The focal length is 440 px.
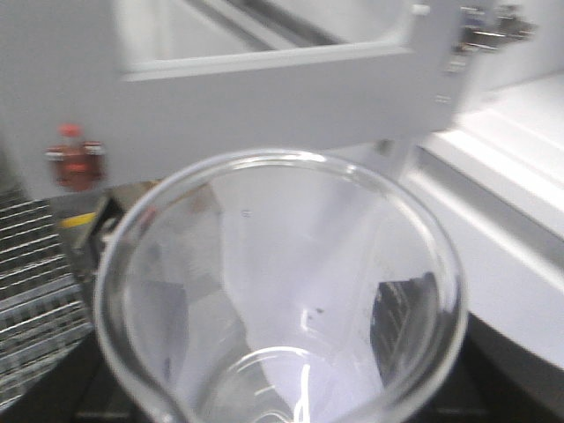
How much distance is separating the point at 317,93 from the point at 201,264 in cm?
28.3

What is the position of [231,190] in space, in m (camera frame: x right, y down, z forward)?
(-0.013, -0.002, 0.111)

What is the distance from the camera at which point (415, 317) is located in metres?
0.10

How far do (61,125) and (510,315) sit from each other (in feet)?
1.50

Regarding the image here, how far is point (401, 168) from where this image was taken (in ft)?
1.75

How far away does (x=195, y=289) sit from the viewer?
11.2cm

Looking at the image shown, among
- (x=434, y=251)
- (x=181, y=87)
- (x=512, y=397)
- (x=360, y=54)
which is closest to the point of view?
(x=512, y=397)

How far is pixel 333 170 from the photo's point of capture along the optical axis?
0.350ft

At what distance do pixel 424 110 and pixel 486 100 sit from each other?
17.0 centimetres

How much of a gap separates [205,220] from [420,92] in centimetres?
36.3

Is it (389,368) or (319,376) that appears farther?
(319,376)

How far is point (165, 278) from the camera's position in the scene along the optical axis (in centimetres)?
10.1

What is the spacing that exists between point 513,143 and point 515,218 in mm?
95

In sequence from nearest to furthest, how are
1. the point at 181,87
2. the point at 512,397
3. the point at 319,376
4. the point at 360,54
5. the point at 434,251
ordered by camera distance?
the point at 512,397, the point at 434,251, the point at 319,376, the point at 181,87, the point at 360,54

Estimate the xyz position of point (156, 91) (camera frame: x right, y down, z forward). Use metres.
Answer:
(-0.090, -0.077, 0.317)

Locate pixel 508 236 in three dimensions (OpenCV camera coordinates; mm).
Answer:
(242, 42, 466)

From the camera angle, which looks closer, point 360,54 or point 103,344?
point 103,344

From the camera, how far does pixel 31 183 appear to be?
1.056ft

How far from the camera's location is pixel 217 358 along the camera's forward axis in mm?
114

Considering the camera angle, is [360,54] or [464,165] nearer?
[360,54]

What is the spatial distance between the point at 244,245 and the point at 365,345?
0.04 meters

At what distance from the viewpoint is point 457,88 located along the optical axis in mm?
447

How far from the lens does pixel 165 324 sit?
0.10 metres
